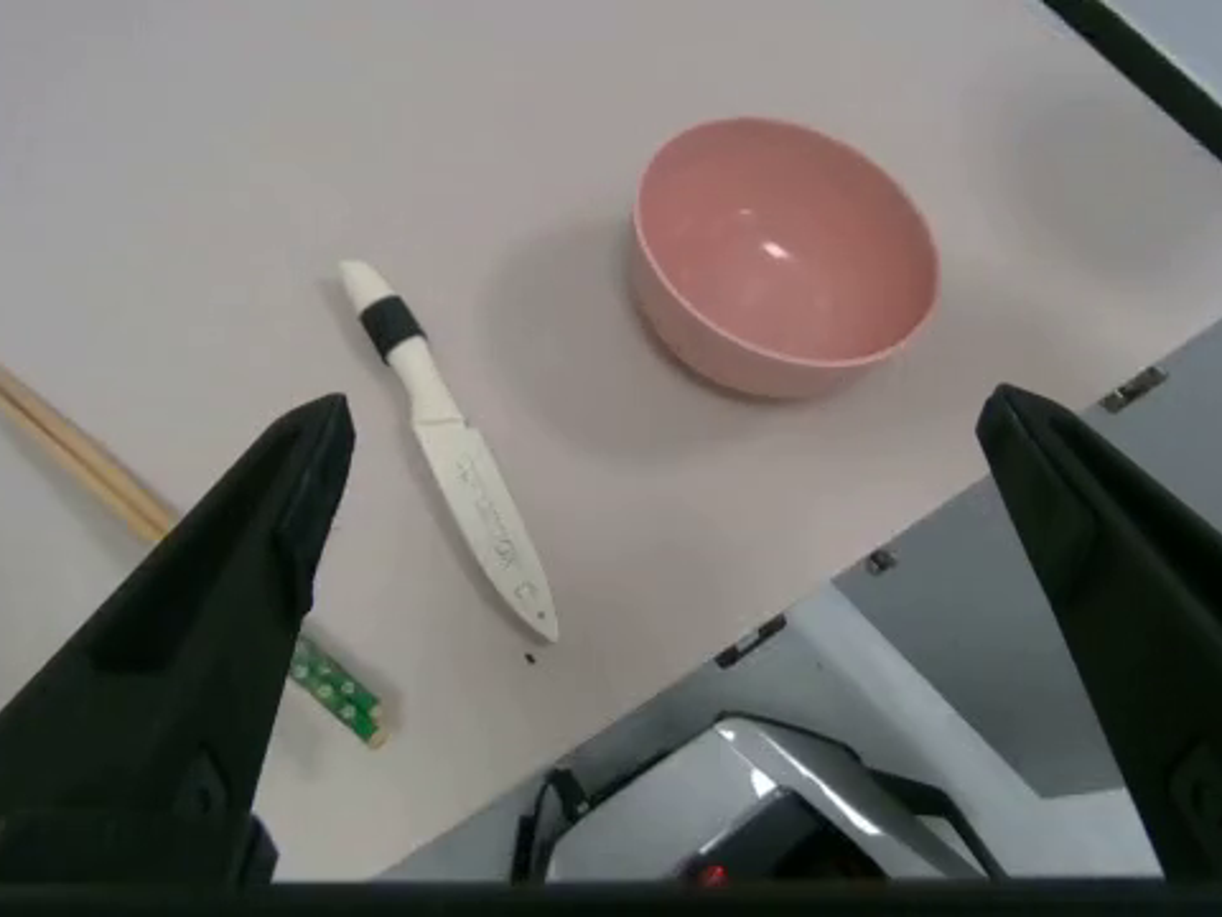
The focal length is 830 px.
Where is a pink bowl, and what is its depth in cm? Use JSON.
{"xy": [782, 266], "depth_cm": 45.3}
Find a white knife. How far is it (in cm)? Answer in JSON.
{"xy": [459, 459], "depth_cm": 36.9}
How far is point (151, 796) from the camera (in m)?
0.070
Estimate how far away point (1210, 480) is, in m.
0.679
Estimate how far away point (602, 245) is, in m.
0.455
